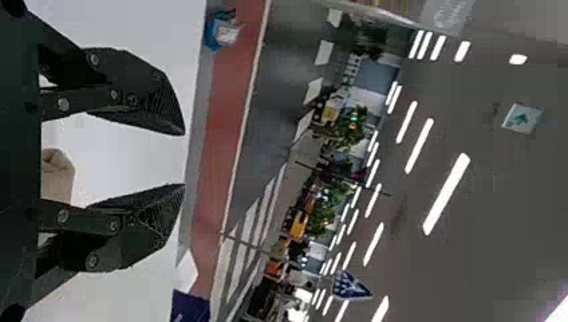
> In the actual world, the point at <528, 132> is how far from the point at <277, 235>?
24 feet
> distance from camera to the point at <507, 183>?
9 feet
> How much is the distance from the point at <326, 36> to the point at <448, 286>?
18 feet
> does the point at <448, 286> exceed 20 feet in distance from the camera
no
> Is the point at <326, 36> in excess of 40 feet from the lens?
no
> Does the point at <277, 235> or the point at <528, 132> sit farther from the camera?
the point at <277, 235>
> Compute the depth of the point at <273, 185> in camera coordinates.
20 feet
